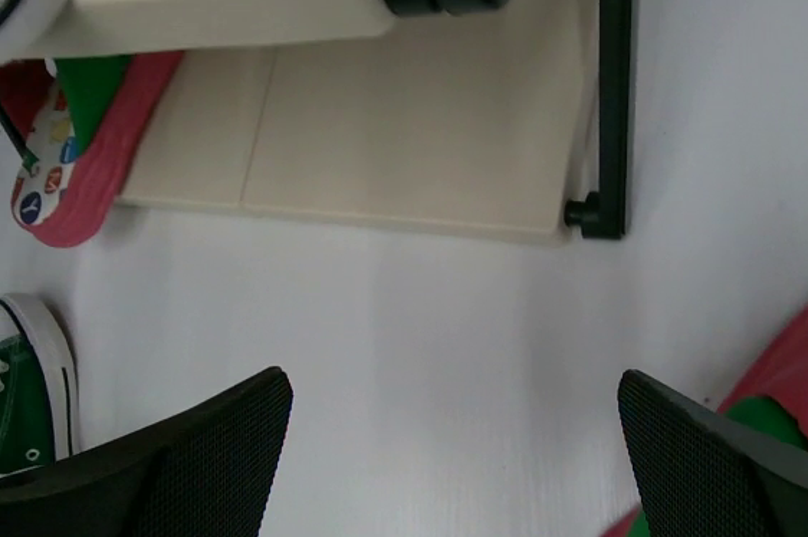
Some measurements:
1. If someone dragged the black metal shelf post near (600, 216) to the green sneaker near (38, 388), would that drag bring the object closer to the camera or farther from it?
farther
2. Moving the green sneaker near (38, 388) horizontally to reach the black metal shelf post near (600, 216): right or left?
right
